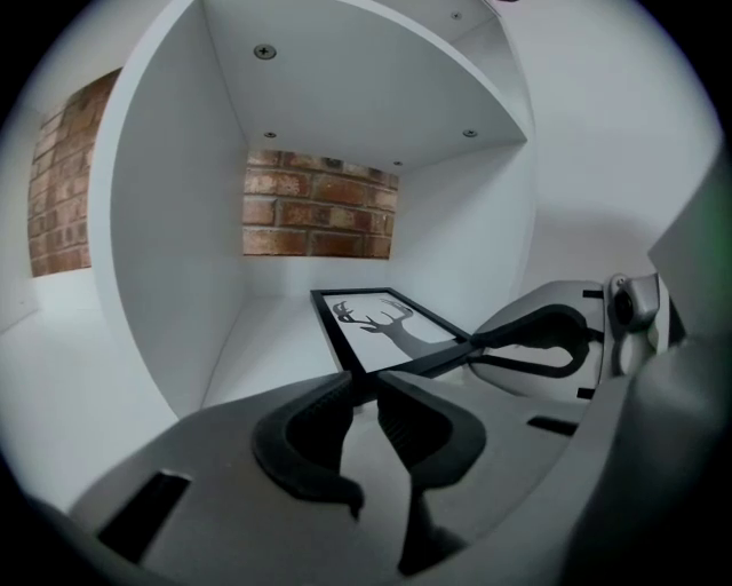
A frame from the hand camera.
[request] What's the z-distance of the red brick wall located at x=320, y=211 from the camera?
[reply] 12.8 inches.
